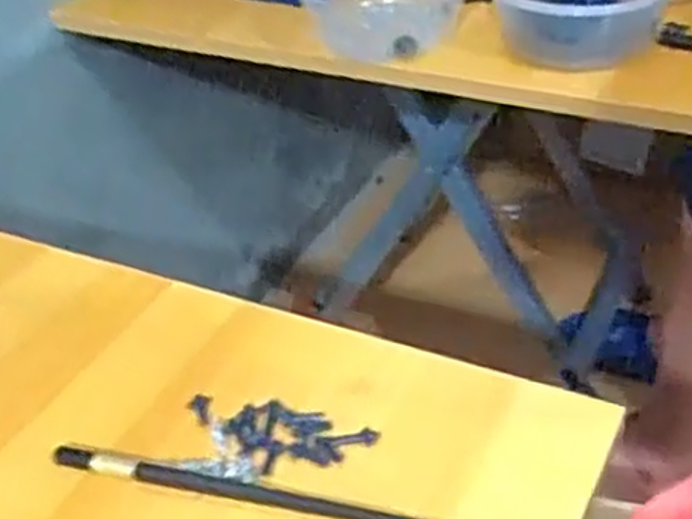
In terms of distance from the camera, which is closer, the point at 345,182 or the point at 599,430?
the point at 599,430

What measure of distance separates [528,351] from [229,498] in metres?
0.854

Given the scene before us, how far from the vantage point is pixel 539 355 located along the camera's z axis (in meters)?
1.214

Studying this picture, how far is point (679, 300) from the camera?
1077 mm

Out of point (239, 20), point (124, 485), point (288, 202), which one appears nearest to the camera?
point (124, 485)

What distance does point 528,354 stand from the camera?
4.018 ft

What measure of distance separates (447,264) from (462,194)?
1.132 ft

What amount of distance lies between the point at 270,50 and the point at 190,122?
0.383 metres

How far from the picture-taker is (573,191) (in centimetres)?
118.2

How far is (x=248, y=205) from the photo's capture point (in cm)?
121.5

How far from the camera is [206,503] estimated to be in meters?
0.415

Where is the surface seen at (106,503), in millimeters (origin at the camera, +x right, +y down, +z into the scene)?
(-102, 103, 421)

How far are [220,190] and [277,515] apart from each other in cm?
80.5

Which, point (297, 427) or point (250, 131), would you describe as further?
point (250, 131)

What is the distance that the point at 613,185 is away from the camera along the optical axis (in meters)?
1.117

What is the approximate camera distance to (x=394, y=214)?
133.8 cm

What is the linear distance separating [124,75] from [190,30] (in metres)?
0.276

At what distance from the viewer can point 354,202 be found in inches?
51.92

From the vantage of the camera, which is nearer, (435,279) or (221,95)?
(221,95)

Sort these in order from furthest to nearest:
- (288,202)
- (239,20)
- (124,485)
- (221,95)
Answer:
(288,202) > (221,95) > (239,20) > (124,485)

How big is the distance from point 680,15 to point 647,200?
375mm

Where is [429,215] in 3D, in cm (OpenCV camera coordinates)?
(11.4, -6.0, 134.0)

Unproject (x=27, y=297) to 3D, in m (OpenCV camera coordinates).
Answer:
(-0.170, 0.020, 0.529)
